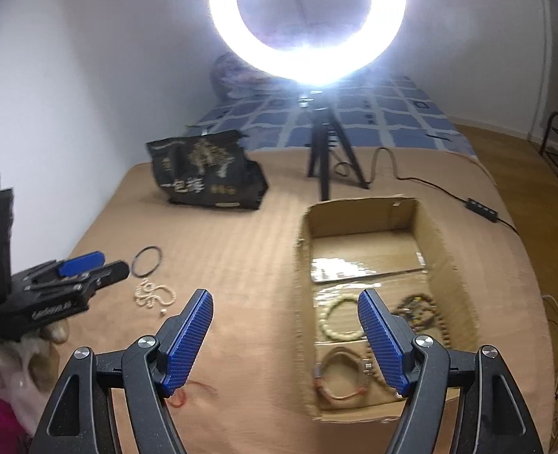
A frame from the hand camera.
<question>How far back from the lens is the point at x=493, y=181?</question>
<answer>About 39 centimetres.</answer>
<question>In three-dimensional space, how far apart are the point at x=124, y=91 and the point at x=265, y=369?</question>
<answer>About 83 centimetres.</answer>
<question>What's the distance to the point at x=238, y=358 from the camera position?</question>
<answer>About 26 centimetres.</answer>
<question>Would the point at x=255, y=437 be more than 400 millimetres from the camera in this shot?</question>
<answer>No.</answer>
